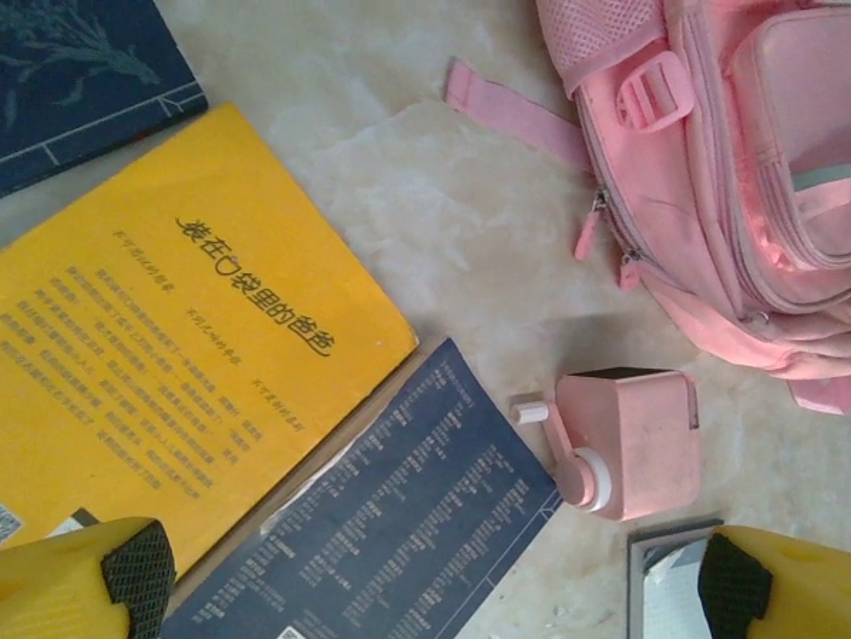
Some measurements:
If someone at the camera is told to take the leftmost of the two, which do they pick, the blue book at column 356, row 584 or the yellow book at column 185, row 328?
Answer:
the yellow book
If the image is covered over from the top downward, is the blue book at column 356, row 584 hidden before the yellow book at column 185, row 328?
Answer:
no
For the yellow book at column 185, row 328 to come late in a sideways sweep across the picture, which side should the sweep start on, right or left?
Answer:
right
